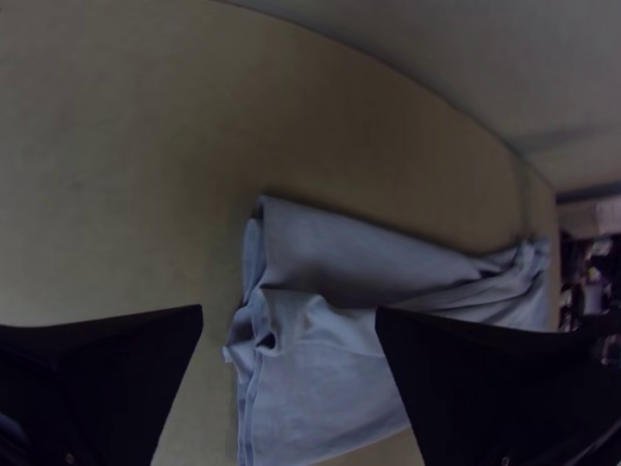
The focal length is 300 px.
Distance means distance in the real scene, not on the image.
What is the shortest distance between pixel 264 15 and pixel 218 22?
0.050 m

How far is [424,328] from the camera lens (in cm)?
7.6

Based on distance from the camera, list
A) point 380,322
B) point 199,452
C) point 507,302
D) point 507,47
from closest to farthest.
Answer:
1. point 380,322
2. point 199,452
3. point 507,47
4. point 507,302

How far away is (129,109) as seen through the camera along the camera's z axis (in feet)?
0.534

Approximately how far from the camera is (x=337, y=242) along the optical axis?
0.738 ft

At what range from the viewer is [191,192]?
0.595 feet

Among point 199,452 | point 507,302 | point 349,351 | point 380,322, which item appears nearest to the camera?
point 380,322

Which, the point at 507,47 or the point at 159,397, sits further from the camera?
the point at 507,47

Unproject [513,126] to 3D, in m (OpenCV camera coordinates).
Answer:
(0.371, -0.192, 0.423)

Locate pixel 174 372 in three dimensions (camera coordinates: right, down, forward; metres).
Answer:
(-0.041, 0.043, 0.078)

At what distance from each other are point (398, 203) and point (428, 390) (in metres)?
0.223

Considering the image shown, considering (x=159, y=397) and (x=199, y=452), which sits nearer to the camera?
(x=159, y=397)

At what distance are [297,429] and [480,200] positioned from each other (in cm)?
39.2

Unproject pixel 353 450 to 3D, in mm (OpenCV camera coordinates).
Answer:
(44, 206, 225)

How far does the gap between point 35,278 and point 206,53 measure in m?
0.205

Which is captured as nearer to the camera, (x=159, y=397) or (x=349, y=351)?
(x=159, y=397)

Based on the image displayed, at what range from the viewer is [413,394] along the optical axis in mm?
78

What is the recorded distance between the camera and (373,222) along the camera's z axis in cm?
25.7

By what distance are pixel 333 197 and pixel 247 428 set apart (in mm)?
192

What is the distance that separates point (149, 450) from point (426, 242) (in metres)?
0.294

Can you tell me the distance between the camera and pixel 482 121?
16.82 inches

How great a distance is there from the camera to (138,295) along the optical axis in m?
0.158

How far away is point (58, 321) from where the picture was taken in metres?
0.128
